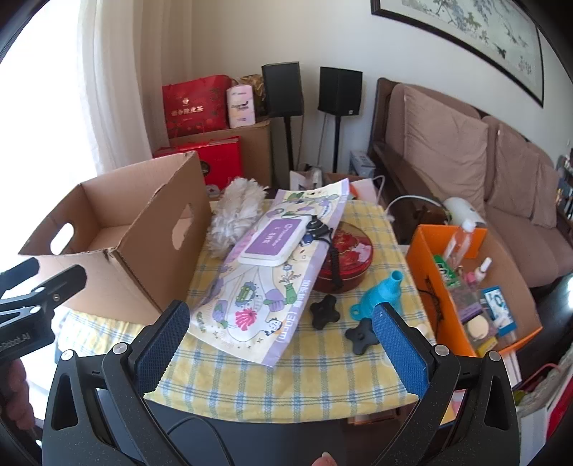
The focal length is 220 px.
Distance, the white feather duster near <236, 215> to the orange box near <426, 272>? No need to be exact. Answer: 35 cm
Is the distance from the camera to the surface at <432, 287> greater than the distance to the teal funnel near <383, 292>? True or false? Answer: true
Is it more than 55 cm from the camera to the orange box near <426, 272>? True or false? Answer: false
